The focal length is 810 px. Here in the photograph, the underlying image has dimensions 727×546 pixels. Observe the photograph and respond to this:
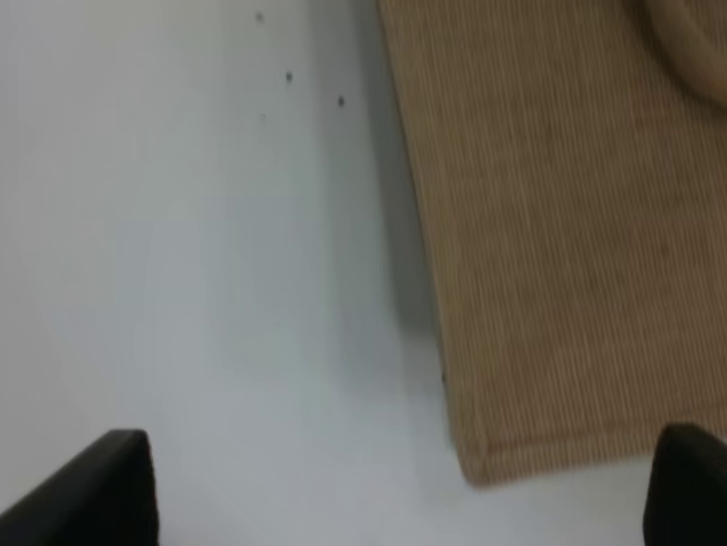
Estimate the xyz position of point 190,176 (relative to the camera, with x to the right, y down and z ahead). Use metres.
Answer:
(-0.074, -0.041, 0.347)

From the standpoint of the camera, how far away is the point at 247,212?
347 millimetres

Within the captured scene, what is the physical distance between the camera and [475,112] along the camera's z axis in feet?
1.035

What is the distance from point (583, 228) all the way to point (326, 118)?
0.383 ft

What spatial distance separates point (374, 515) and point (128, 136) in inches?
7.57

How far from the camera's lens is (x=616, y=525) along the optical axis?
0.348 metres

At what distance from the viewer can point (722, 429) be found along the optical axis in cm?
30.8

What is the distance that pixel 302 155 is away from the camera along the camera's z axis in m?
0.347

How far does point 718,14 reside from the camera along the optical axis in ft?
1.057

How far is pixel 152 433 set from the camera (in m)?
0.348

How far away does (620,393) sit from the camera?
12.05 inches

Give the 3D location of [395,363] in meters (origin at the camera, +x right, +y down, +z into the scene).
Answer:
(0.014, 0.039, 0.347)

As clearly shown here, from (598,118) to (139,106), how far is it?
0.621 ft

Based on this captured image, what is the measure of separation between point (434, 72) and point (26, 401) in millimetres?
218

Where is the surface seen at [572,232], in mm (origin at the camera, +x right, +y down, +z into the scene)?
(81, -16, 315)

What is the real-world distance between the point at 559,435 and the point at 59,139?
0.778ft

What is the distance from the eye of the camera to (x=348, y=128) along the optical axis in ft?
1.137

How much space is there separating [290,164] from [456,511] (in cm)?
16.5
